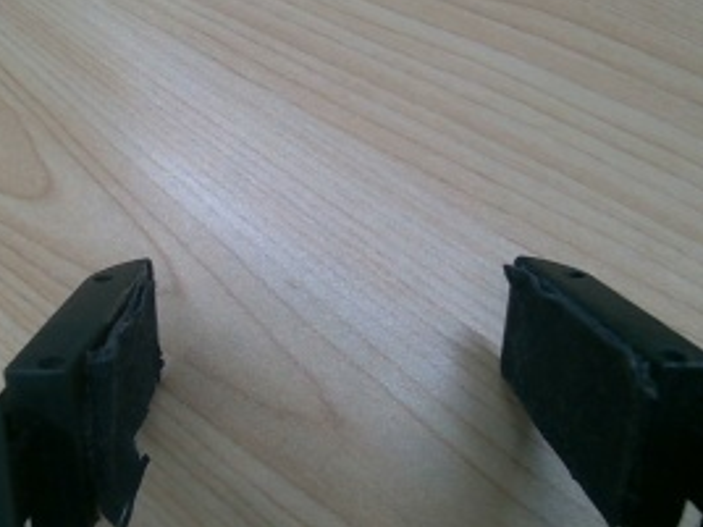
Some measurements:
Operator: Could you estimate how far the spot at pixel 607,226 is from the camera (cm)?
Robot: 13.3 cm
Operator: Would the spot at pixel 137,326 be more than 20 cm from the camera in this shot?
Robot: no
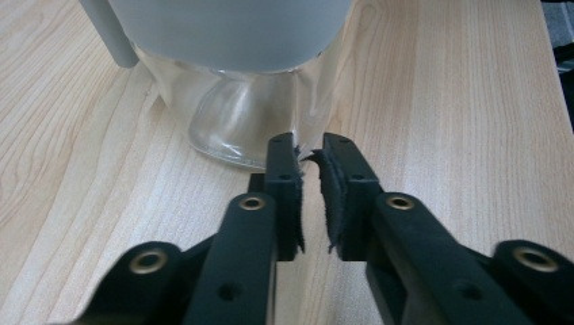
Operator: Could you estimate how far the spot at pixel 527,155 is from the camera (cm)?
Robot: 14.9 cm
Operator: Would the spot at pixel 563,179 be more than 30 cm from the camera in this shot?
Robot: no
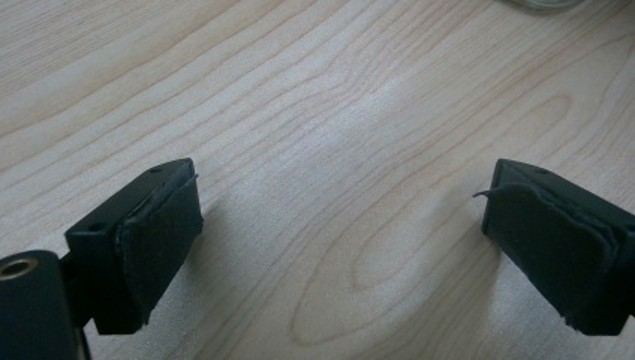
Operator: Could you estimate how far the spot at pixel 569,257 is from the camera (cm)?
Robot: 6.1 cm
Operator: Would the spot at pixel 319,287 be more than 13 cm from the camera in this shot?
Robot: no
